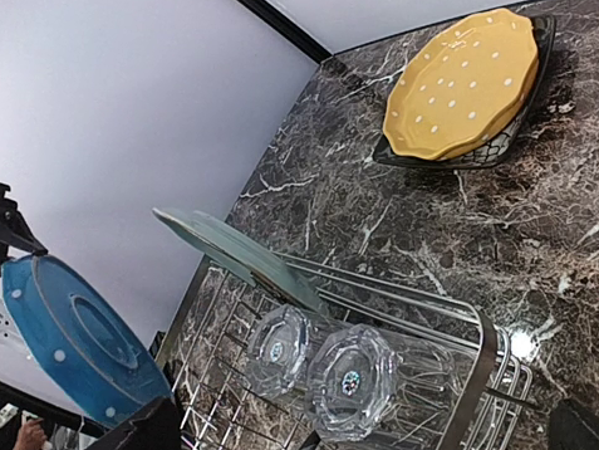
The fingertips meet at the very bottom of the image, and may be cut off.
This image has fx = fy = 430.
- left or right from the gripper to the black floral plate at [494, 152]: right
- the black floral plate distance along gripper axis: 11.1 in
